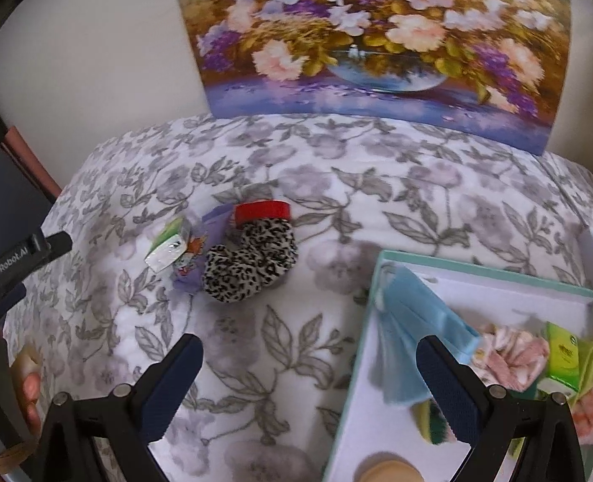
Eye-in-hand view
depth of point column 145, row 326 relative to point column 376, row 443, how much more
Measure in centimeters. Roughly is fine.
9 cm.
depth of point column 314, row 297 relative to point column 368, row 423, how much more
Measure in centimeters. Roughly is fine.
7 cm.
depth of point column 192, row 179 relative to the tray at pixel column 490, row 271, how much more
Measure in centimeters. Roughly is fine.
17 cm.
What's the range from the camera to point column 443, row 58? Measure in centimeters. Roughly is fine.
24 cm.
